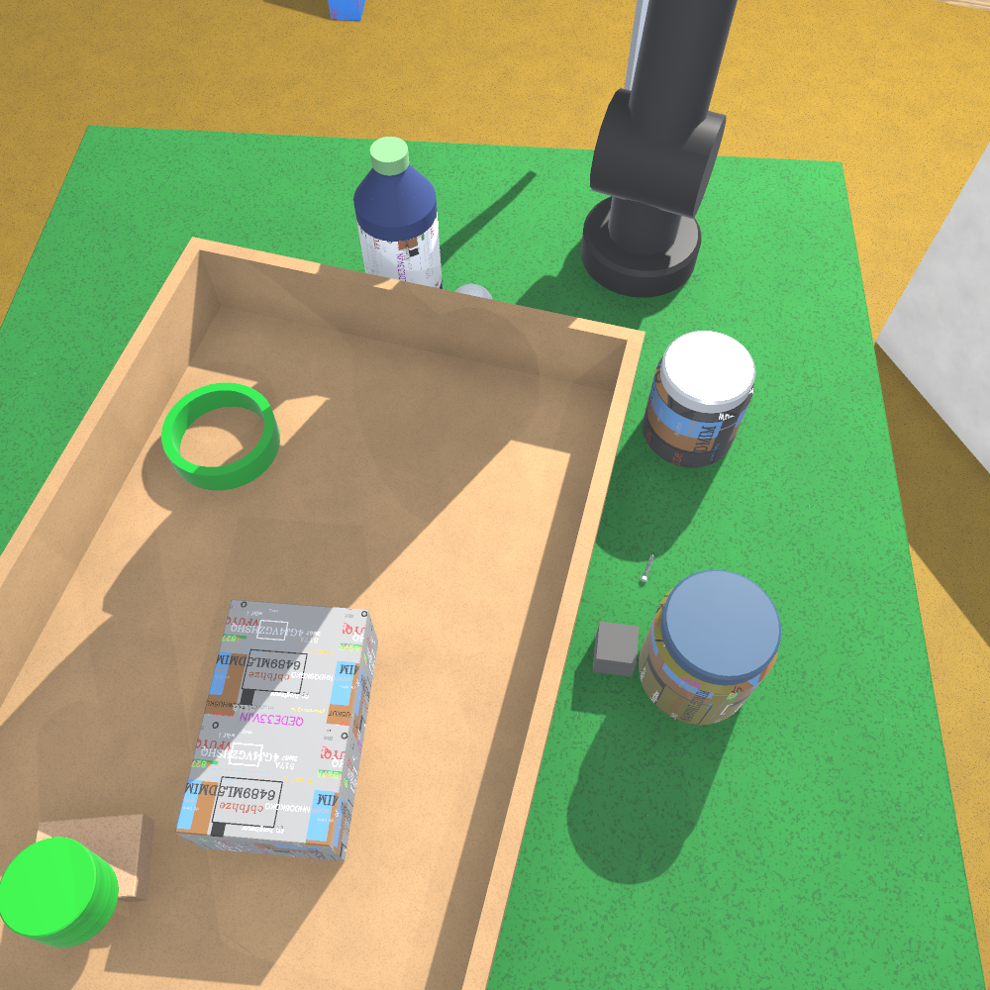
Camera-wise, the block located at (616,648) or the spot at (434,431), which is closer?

the block located at (616,648)

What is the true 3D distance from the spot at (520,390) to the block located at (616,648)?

around 25.7 cm

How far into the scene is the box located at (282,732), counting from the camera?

around 58.2 cm

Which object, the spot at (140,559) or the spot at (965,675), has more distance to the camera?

the spot at (965,675)

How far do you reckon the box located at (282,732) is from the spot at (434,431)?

around 29.5 cm

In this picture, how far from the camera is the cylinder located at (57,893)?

around 52.4 cm

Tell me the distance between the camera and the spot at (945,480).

around 176.2 cm

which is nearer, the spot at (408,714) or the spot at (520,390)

the spot at (408,714)

